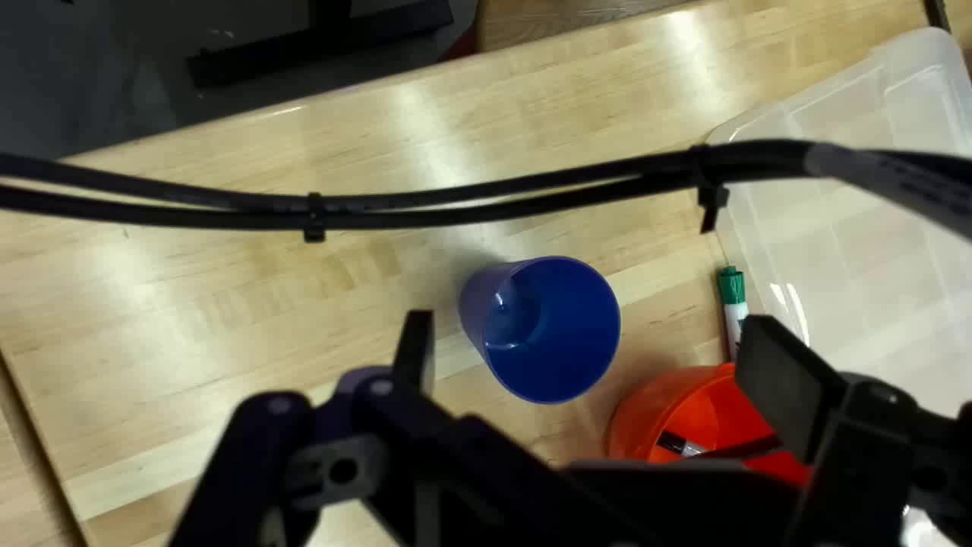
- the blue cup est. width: 8.9 cm
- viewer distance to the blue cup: 39.9 cm
